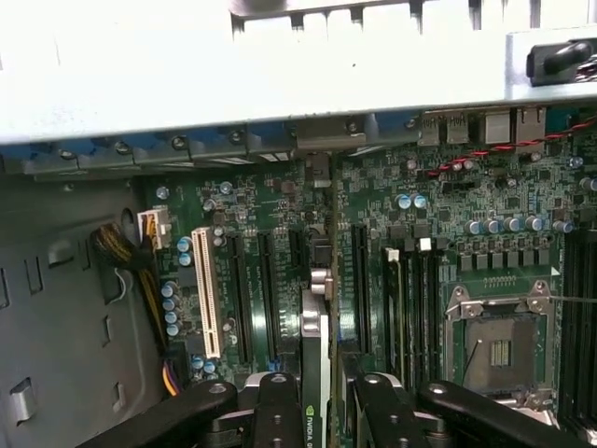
Question: what depth is the point at 169,412 at
Tell me briefly.
Answer: The point at 169,412 is at a depth of 0.086m.

Question: How much distance lies between the point at 475,32 and the point at 486,291, point to point? Tell me briefly.
Answer: From the point at 475,32 to the point at 486,291 it is 0.206m.

Question: Locate the motherboard and estimate the distance from the camera (m).
Answer: 449,188, 0.234m

